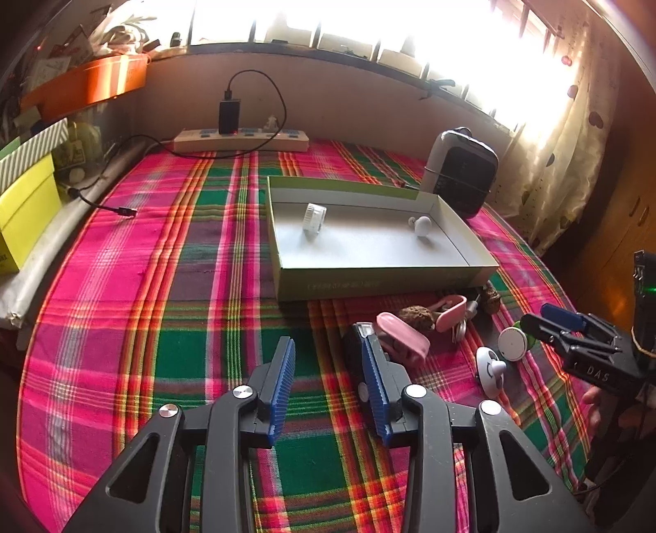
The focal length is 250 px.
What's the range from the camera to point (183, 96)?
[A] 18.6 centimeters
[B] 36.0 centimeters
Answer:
B
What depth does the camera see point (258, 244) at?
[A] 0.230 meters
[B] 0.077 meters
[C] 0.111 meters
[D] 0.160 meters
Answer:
A
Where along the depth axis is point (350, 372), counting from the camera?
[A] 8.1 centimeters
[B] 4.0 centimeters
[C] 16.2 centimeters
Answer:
C
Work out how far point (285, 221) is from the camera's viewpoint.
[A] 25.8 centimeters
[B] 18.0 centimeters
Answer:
A
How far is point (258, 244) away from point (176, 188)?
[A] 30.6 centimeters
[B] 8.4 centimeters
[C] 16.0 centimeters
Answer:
C
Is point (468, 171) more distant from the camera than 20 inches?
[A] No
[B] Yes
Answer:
A
